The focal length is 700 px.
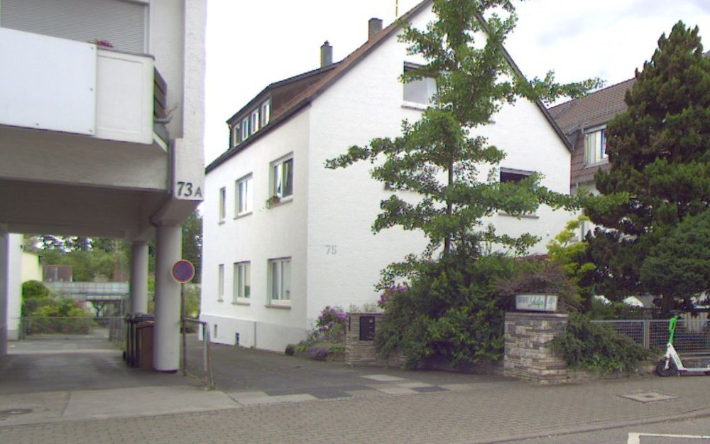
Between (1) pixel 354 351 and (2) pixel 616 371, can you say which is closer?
(2) pixel 616 371

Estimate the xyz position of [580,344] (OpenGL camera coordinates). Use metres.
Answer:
(3.74, -1.95, -11.14)

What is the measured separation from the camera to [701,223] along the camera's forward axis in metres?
13.6

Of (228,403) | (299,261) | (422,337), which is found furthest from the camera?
(299,261)

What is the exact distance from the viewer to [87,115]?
32.7 feet

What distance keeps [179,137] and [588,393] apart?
720 centimetres

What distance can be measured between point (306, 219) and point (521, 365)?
9.93m

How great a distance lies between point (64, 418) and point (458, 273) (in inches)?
291

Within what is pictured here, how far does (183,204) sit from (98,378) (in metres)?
2.99

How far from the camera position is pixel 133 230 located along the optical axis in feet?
56.4

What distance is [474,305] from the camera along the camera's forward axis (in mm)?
12549

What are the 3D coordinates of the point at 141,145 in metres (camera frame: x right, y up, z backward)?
(-3.17, 1.07, -11.32)

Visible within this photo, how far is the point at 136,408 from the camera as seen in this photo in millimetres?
8549

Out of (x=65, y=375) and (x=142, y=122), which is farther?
(x=65, y=375)

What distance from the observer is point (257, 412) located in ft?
27.4

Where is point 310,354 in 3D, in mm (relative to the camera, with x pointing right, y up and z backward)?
(-1060, -3096, -17142)

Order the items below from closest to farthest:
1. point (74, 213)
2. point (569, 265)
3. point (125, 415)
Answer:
point (125, 415), point (74, 213), point (569, 265)

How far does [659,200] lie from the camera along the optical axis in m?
15.1

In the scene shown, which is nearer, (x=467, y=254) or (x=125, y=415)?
(x=125, y=415)

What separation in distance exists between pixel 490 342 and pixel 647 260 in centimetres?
442

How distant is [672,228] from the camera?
45.1 ft

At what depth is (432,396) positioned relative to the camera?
9138mm

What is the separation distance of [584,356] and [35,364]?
422 inches
